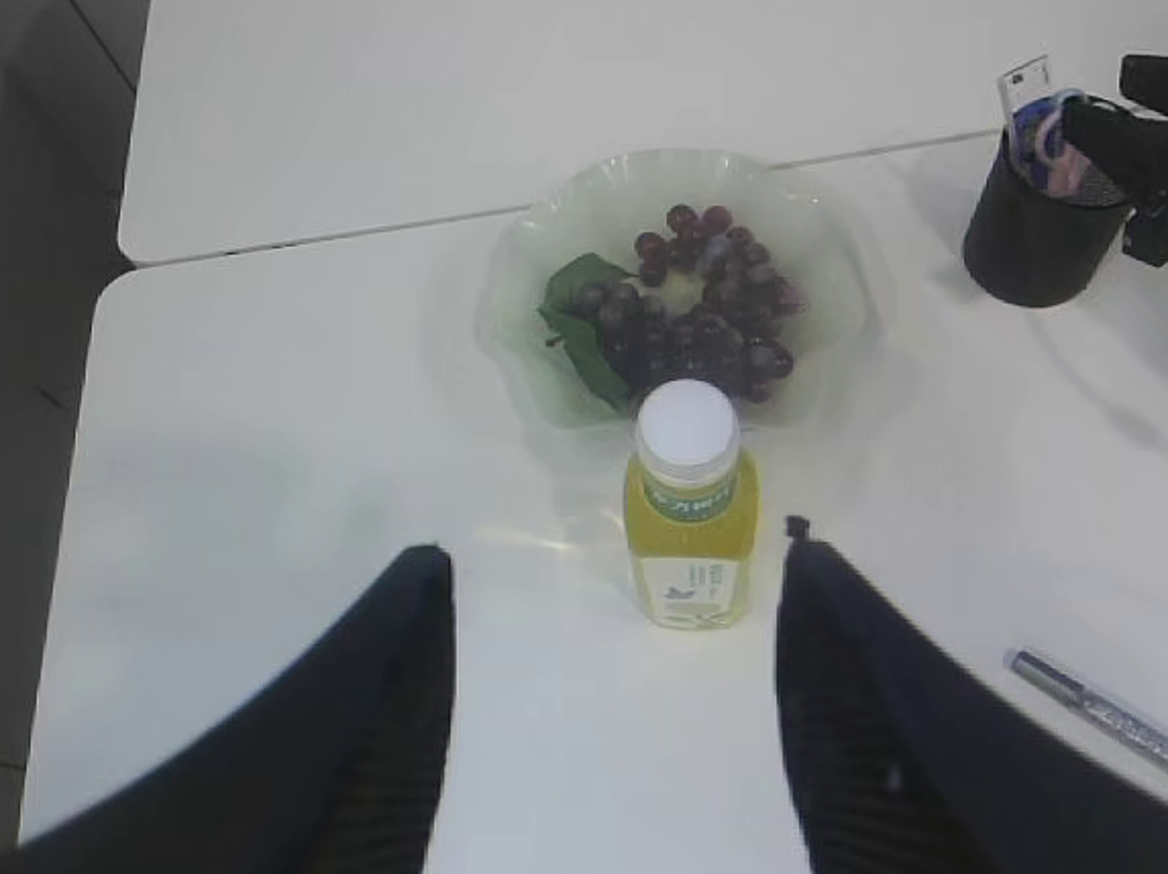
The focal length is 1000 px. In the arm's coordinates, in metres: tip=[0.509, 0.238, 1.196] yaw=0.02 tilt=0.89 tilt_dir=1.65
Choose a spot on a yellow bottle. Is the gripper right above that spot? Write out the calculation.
Yellow bottle: at (689, 528)
Where the gripper would land: (669, 861)
Offset right in the picture ≈ 0.015 m
Offset up in the picture ≈ 0.119 m
Picture right, in the arm's axes = (cos(yaw), sin(yaw)) = (cos(0.02), sin(0.02)) = (1.000, 0.020)
Picture up, in the arm's axes = (-sin(yaw), cos(yaw)) = (-0.020, 1.000)
Move = offset right × picture right + offset up × picture up = 0.015 × (1.000, 0.020) + 0.119 × (-0.020, 1.000) = (0.013, 0.119) m
Goal = tip + move = (0.509, 0.238) + (0.013, 0.119) = (0.522, 0.357) m
Distance to move = √(0.013² + 0.119²) = 0.120 m
Lined up (within 0.02 m)? 0.120 ≥ 0.02, so no
